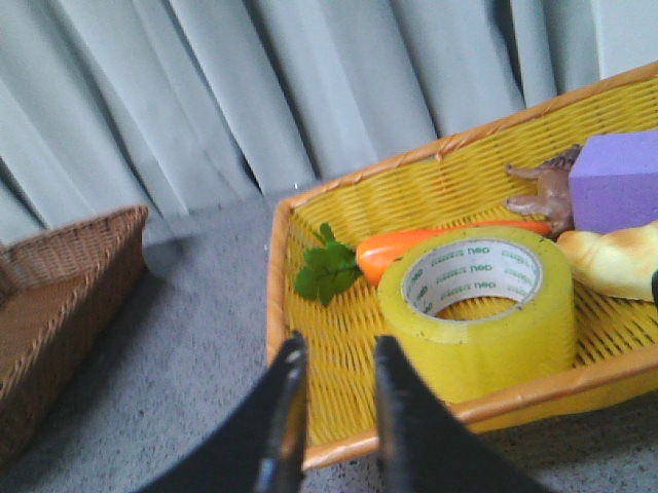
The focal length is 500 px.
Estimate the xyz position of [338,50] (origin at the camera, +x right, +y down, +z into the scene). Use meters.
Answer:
(0.006, -0.206, 0.561)

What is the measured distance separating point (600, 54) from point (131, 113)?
538 mm

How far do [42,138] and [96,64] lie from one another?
0.125 meters

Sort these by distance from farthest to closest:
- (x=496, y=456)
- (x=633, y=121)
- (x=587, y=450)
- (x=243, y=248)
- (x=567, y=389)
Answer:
1. (x=243, y=248)
2. (x=633, y=121)
3. (x=587, y=450)
4. (x=567, y=389)
5. (x=496, y=456)

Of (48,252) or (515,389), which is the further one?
(48,252)

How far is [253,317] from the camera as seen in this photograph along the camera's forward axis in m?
0.439

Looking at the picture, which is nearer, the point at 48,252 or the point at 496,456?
the point at 496,456

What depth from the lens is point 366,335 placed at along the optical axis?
1.184 ft

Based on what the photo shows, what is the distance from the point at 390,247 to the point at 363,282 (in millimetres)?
46

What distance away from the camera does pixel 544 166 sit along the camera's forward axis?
410 millimetres

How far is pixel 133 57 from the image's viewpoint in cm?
57.8

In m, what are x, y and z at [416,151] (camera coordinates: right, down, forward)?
(0.075, -0.075, 0.449)

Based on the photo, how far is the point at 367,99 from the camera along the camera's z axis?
0.591 meters

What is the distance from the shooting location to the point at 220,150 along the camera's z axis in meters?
0.633

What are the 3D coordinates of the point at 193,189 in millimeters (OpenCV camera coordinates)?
(-186, -62, 674)

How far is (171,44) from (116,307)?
0.976ft

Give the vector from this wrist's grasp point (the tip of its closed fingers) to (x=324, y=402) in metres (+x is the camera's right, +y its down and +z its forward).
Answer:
(-0.006, 0.061, 0.164)

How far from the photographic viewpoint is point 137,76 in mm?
586

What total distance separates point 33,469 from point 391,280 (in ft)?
0.969

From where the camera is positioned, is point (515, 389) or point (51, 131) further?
point (51, 131)

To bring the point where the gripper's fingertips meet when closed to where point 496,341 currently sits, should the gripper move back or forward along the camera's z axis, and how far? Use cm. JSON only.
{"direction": "forward", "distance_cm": 13.6}

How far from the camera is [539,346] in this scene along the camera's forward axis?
0.845 ft

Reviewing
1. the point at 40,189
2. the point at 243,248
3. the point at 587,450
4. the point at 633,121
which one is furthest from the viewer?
the point at 40,189

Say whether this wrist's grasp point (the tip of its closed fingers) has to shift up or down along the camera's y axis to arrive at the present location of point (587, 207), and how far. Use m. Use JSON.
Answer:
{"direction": "up", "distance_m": 0.051}

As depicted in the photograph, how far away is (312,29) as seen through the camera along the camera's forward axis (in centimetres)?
56.1

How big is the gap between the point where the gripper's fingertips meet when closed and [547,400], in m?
0.128

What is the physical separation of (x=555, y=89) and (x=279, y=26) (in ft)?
1.054
